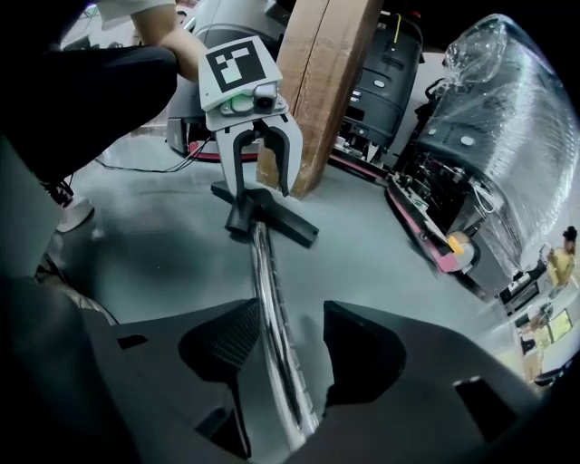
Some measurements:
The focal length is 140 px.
Question: In this picture, how far from the camera is the black floor nozzle near [285, 225] (cm)?
Answer: 24.3

Question: How far is the black floor nozzle near [285, 225] from the grey floor near [163, 244] (cm)?
Answer: 21.5

Question: Say which is more distant from the camera: the grey floor near [163, 244] or the surface at [250, 117].
Answer: grey floor near [163, 244]

Question: Estimate depth: the surface at [390, 202]. In cm, please.
Answer: 58.2

Question: Please tell me the depth of the surface at [244, 214] as seen from the camera. In cm, please.
Answer: 21.2

